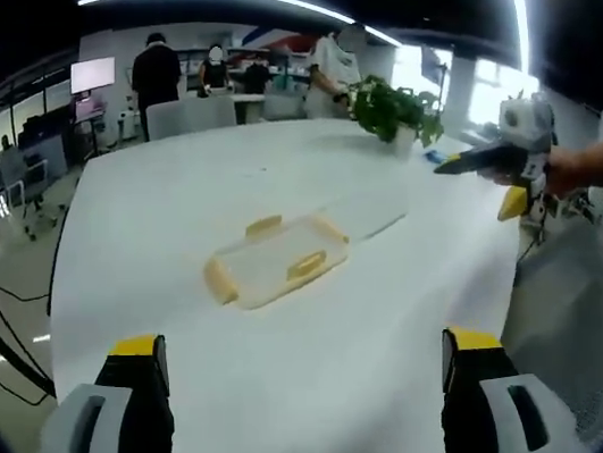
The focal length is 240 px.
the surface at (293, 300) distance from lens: 27cm
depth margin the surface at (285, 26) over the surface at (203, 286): 394cm
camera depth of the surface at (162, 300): 24cm
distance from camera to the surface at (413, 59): 415cm
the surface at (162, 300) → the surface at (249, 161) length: 47cm
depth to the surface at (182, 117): 91cm
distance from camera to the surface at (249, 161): 63cm
